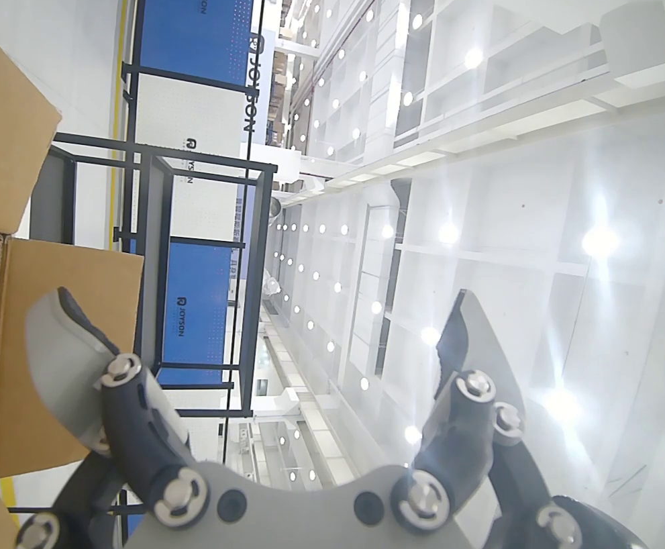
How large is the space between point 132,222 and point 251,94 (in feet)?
5.213

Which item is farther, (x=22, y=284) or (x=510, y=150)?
(x=510, y=150)

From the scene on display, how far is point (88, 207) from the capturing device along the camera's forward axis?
221.1 centimetres

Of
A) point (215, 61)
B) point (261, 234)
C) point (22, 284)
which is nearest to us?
point (22, 284)

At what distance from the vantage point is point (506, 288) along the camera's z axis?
4.175 meters

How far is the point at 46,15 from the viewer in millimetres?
1342

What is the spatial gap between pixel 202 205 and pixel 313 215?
4.192 metres

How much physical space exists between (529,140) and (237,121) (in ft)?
11.874

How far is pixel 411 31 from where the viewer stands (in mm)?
4651

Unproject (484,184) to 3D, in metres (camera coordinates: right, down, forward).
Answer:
(2.046, -1.214, 4.504)

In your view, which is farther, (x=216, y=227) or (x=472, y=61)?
(x=472, y=61)

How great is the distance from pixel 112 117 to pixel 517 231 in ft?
14.877

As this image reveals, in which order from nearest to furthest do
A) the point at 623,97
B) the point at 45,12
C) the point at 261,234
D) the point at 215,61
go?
1. the point at 261,234
2. the point at 45,12
3. the point at 215,61
4. the point at 623,97

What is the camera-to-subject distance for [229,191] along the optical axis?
2.888 metres

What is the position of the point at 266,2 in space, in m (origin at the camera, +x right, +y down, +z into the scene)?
(-0.597, -2.514, 2.860)

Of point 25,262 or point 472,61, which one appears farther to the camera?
point 472,61

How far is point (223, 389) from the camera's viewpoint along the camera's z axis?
3144 mm

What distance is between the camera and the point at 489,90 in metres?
4.049

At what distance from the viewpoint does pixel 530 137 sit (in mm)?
4220

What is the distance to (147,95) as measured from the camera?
2593 millimetres

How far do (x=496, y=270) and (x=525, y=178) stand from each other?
1.212 meters

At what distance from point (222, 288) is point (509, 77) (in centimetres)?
410.0

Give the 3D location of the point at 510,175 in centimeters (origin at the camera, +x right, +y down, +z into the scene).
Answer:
(229.8, -127.6, 432.1)
